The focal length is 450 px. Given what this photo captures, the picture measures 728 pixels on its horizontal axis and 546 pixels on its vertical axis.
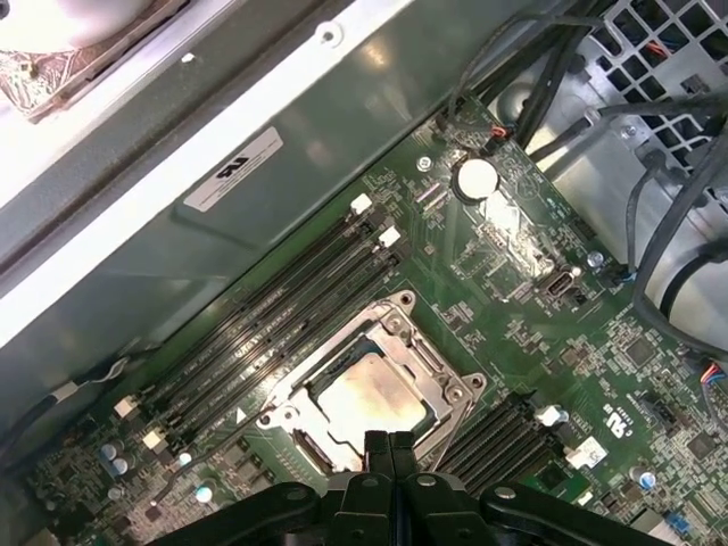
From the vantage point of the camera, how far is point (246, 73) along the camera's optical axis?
0.081m

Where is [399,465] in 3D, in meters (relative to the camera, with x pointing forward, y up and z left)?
(0.126, -0.053, -0.011)

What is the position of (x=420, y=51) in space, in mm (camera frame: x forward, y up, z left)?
(143, 72, -19)

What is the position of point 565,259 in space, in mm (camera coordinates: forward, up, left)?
(232, 9, -105)

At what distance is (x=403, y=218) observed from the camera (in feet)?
0.757

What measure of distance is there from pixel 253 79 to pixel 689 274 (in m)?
0.249

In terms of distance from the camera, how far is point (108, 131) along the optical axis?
0.079 metres

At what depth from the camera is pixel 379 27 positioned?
83 mm

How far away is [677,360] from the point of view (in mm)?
232

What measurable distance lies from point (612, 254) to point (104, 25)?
0.990 feet

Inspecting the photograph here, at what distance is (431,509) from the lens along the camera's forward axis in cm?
9.5

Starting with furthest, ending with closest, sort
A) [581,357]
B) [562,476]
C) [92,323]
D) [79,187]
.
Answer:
[581,357] → [562,476] → [92,323] → [79,187]

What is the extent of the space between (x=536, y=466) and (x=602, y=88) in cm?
20.4

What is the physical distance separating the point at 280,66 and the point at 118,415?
0.211 metres

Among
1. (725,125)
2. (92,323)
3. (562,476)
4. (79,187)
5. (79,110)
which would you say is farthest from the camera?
(79,110)

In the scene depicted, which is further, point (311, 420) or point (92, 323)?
point (311, 420)

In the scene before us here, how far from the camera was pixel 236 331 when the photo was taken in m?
0.227

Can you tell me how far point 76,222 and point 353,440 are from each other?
0.571 feet

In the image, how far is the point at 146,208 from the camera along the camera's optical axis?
8.1 cm

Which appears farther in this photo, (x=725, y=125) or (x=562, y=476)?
(x=562, y=476)

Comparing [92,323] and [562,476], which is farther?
[562,476]

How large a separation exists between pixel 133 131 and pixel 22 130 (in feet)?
0.769

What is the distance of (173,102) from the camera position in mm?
79
